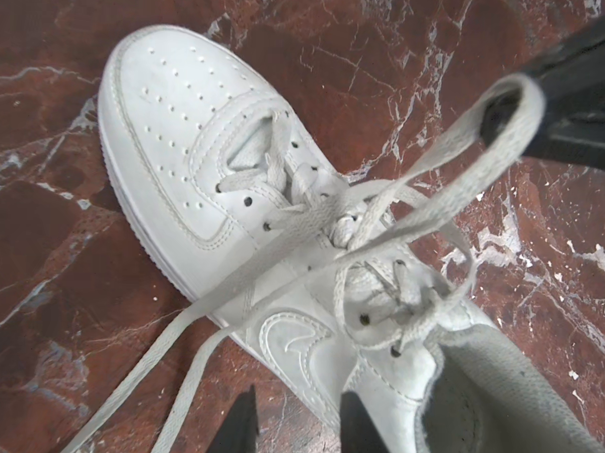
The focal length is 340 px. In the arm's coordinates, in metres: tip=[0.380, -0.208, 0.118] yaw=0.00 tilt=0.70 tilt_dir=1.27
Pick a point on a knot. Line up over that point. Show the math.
Knot: pixel (344, 232)
Where the gripper would land: (258, 365)
Error right in the image ≈ 0.024 m
Error up in the image ≈ 0.052 m
Image right, in the arm's axes = (cos(yaw), sin(yaw)) = (cos(0.00), sin(0.00)) = (1.000, 0.000)
Image up, in the arm's axes = (-sin(yaw), cos(yaw)) = (0.000, 1.000)
Move = error right × image right + error up × image up = 0.024 × (1.000, 0.000) + 0.052 × (0.000, 1.000) = (0.024, 0.052) m
Goal = tip + move = (0.380, -0.208) + (0.024, 0.052) = (0.404, -0.156) m
Distance to move = √(0.024² + 0.052²) = 0.057 m
Lined up already (within 0.02 m)? 0.057 ≥ 0.02, so no
